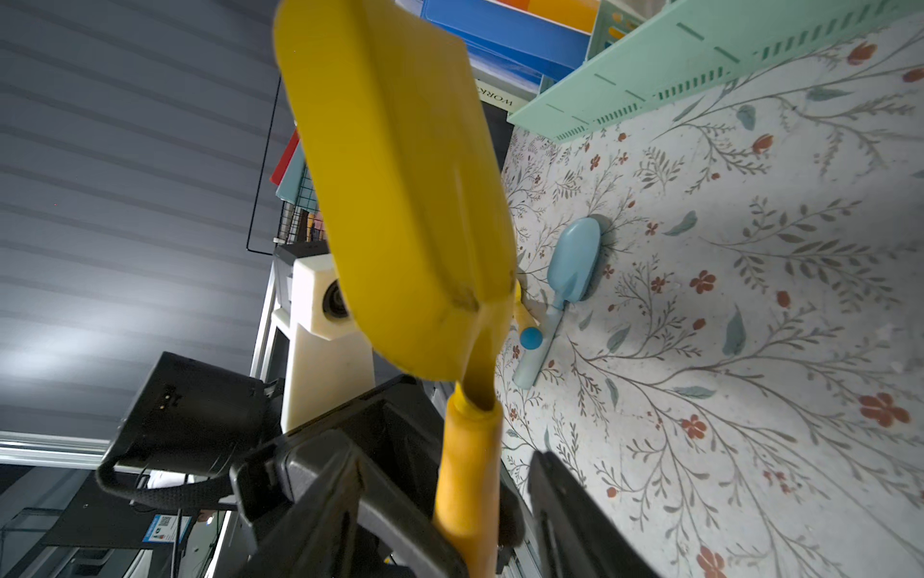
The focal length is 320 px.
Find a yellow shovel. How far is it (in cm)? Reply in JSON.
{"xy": [377, 73], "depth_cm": 7.2}
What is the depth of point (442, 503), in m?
0.106
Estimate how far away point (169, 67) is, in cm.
52.6
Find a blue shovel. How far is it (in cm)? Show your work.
Location: (579, 242)
Edges: (531, 386), (588, 217)
Apparent span = sqrt((588 - 531)^2 + (386 - 217)^2) = 178 px
Actual span: about 19.9 cm
Distance = focal length * actual span / apparent span = 320 * 19.9 / 178 = 35.8 cm
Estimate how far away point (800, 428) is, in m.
0.175
